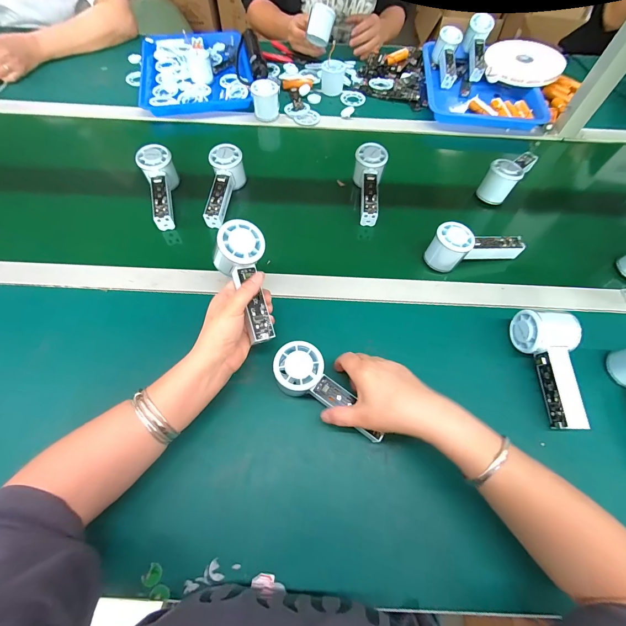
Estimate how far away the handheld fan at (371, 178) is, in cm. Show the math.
Edge pixels: (373, 142), (364, 226)
Physical size: about 15.3 cm
Size in pixels = sqrt((373 - 364)^2 + (226 - 142)^2) = 84 px
Focal length: about 310 px
Depth = focal length * physical size / size in pixels = 310 * 15.3 / 84 = 56.5 cm
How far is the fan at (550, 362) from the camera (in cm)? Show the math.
Edge pixels: (544, 311), (553, 429)
Physical size: about 15.4 cm
Size in pixels = sqrt((553 - 544)^2 + (429 - 311)^2) = 118 px
Depth = focal length * physical size / size in pixels = 310 * 15.4 / 118 = 40.5 cm
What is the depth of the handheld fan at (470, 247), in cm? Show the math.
Edge pixels: (423, 258), (521, 238)
Physical size: about 16.2 cm
Size in pixels = sqrt((521 - 423)^2 + (258 - 238)^2) = 100 px
Depth = focal length * physical size / size in pixels = 310 * 16.2 / 100 = 50.2 cm
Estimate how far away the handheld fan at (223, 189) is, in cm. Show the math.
Edge pixels: (227, 143), (218, 228)
Physical size: about 15.4 cm
Size in pixels = sqrt((227 - 218)^2 + (228 - 143)^2) = 85 px
Depth = focal length * physical size / size in pixels = 310 * 15.4 / 85 = 56.2 cm
